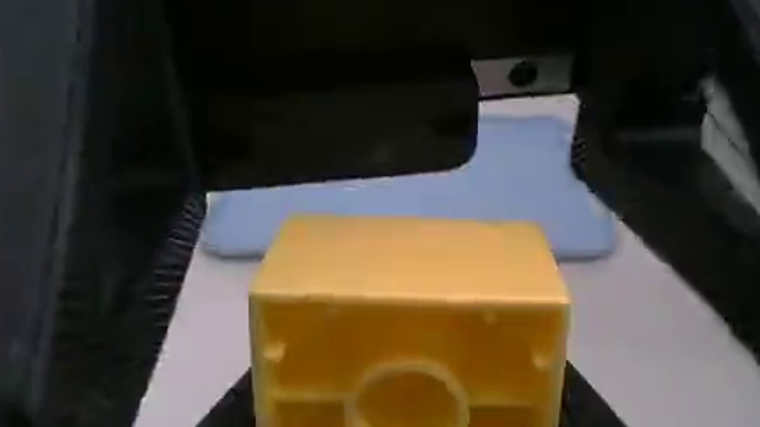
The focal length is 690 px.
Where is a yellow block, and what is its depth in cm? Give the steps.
Position in the image: (409, 284)
Opposite edges: (253, 386), (563, 386)
Size in the image = 563 − 253 = 310 px
Physical size ≈ 3.3 cm
Distance from the camera = focal length × physical size / size in the image = 690 × 3.3 / 310 = 7.3 cm
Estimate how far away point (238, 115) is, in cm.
12.1
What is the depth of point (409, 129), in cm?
12.9
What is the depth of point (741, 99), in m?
0.074
